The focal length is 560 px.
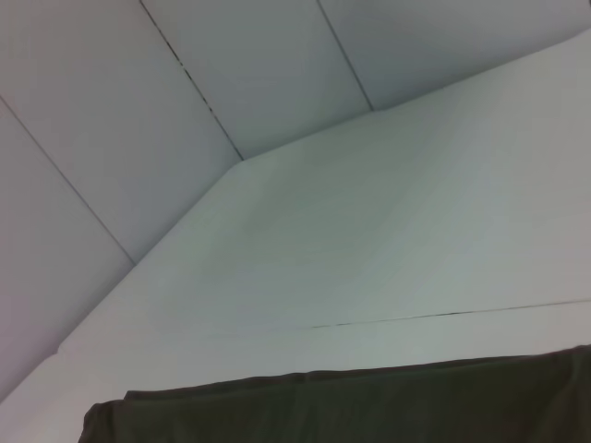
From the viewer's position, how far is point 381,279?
0.566 metres

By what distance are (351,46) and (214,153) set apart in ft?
1.385

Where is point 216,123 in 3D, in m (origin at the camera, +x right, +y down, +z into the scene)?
(-0.192, -0.230, 1.281)

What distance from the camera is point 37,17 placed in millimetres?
1006

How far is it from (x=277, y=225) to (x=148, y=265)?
1.030 ft

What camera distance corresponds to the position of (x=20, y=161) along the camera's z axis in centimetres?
95.2

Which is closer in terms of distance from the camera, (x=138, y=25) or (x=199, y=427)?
(x=199, y=427)

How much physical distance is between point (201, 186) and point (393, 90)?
1.550ft

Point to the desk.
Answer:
(388, 232)

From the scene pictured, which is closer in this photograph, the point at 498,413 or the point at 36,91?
the point at 498,413

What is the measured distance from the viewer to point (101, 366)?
766 millimetres

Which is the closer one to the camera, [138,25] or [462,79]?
[462,79]

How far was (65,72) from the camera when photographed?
1.032 meters

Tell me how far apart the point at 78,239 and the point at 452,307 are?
2.466 feet

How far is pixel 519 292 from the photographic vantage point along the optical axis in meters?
0.446

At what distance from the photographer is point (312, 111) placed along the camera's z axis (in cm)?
113.5

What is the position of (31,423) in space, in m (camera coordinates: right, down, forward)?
(-0.351, 0.261, 0.737)

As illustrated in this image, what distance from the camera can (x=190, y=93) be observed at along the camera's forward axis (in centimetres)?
123.8

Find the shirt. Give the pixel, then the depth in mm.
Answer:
(369, 406), 424 mm
